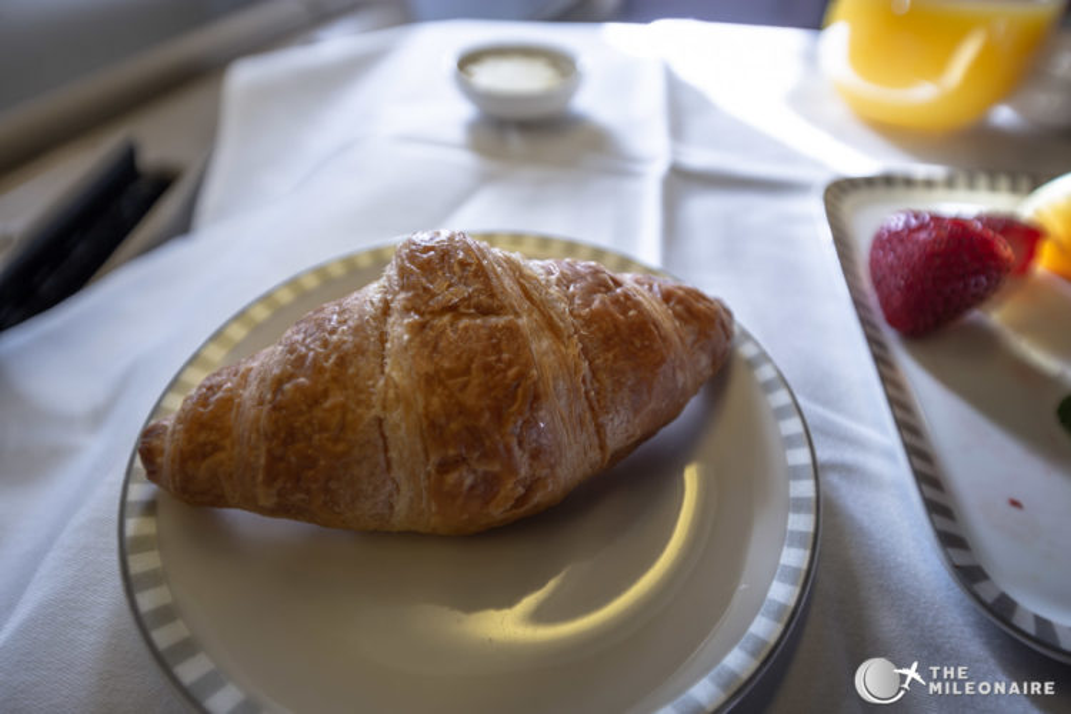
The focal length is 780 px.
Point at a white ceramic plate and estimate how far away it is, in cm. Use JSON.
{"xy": [491, 594], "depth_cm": 17.3}
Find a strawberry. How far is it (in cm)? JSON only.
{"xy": [934, 269], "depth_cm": 23.4}
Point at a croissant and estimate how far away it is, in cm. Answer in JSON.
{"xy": [443, 394], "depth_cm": 17.1}
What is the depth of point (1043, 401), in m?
0.218
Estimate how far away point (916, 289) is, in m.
0.232
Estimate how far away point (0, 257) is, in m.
0.257
